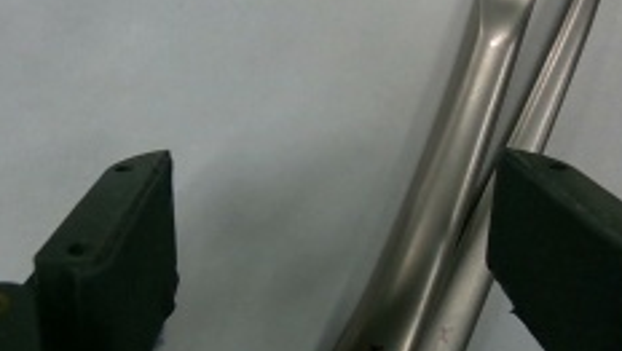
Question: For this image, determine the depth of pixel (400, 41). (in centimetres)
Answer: 12.3 centimeters.

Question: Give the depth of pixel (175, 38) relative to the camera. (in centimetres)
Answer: 12.0 centimeters.

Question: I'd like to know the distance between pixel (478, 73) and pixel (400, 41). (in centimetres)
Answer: 1.8 centimeters.

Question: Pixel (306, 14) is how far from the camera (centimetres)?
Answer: 12.2 centimeters.

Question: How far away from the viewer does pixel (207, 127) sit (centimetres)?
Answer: 12.2 centimeters.

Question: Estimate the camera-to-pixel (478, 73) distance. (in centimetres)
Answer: 12.5 centimeters.

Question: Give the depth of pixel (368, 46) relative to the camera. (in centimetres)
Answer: 12.3 centimeters.

